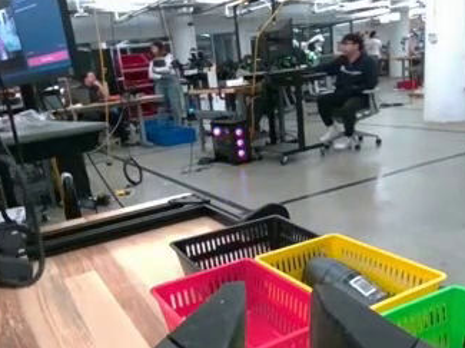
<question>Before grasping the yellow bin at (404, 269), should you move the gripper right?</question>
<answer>yes</answer>
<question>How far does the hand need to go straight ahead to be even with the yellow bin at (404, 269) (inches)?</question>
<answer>12.1 inches</answer>
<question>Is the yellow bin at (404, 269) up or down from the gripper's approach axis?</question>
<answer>down</answer>
